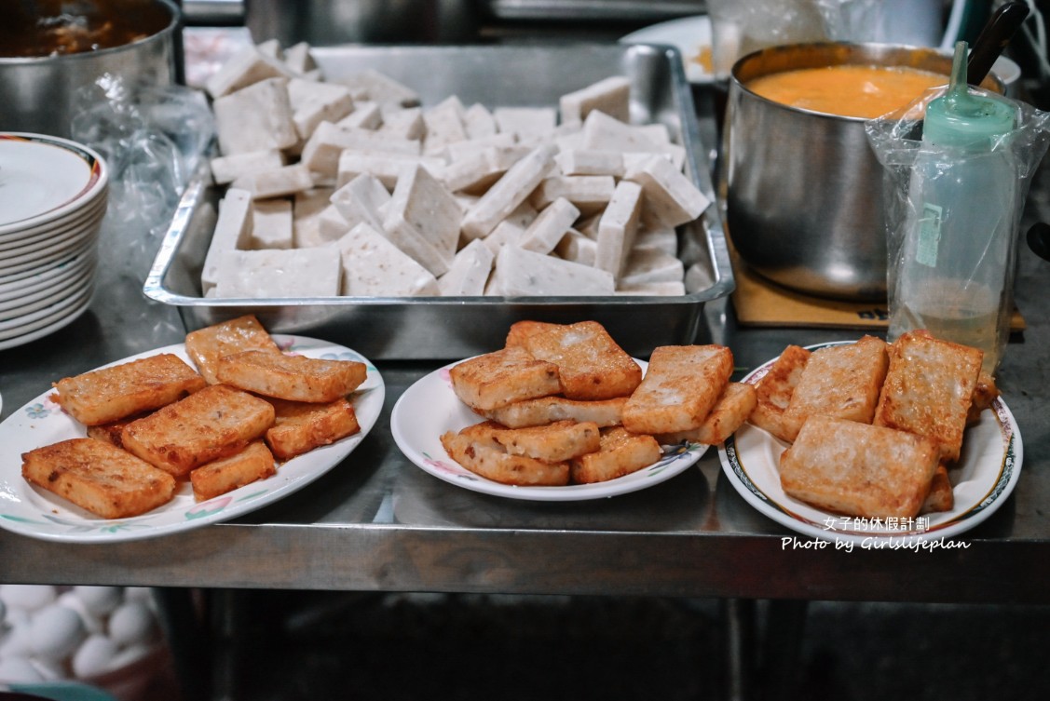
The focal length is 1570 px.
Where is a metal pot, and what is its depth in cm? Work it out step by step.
Location: (811, 175)
Opposite edges: (807, 293), (815, 46)
Span in pixels = sqrt((815 - 807)^2 + (293 - 46)^2) = 247 px
True span ≈ 18.4 cm
Distance from the camera = focal length * true span / span in pixels = 1570 * 18.4 / 247 = 117.0 cm
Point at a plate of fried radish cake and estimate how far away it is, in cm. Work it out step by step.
Location: (570, 415)
Opposite edges: (390, 428), (753, 400)
Span in pixels = sqrt((753 - 390)^2 + (428 - 400)^2) = 364 px
True span ≈ 23.3 cm
Distance from the camera = focal length * true span / span in pixels = 1570 * 23.3 / 364 = 100.5 cm
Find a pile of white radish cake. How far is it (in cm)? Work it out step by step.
Location: (436, 188)
Opposite edges: (213, 171), (704, 208)
Span in pixels = sqrt((704 - 213)^2 + (208 - 171)^2) = 492 px
True span ≈ 39.6 cm
Distance from the camera = focal length * true span / span in pixels = 1570 * 39.6 / 492 = 126.4 cm
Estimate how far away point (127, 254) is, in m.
1.31
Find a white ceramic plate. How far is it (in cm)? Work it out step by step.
Location: (454, 414)
Opposite edges: (390, 421), (680, 471)
Span in pixels = sqrt((680 - 390)^2 + (471 - 421)^2) = 294 px
True span ≈ 19.0 cm
Distance from the camera = focal length * true span / span in pixels = 1570 * 19.0 / 294 = 101.5 cm
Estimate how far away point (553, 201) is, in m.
1.25
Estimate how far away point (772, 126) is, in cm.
115.2
